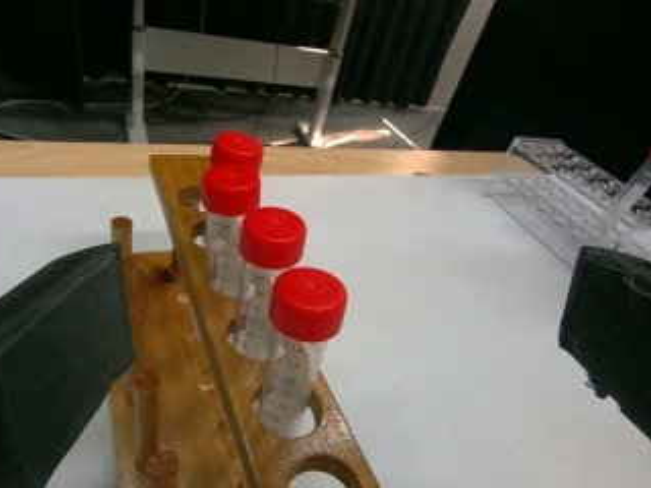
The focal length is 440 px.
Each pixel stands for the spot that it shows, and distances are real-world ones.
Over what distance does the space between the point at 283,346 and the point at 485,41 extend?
1617 mm

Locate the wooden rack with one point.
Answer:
(218, 405)

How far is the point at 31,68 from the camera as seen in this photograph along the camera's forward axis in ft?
4.766

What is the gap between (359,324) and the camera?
30.3 centimetres

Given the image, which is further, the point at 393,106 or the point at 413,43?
the point at 393,106

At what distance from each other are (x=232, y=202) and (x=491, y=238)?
0.354m

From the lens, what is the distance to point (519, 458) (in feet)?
0.836

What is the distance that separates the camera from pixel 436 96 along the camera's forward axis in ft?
9.236

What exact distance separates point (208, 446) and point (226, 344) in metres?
0.070

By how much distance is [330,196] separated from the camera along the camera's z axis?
42.9 centimetres

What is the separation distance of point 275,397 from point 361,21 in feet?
7.825

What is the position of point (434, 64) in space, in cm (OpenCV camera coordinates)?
(62.0, -103.1, 256.0)

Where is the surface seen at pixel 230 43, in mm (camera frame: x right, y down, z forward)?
(-348, -735, 1602)

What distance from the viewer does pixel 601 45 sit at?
1236mm

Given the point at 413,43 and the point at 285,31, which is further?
the point at 413,43

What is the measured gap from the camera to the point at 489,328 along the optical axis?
338mm

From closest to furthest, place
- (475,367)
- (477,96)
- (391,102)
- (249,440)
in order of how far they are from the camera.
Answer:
(249,440) < (475,367) < (477,96) < (391,102)

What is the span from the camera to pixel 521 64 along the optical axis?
4.675ft
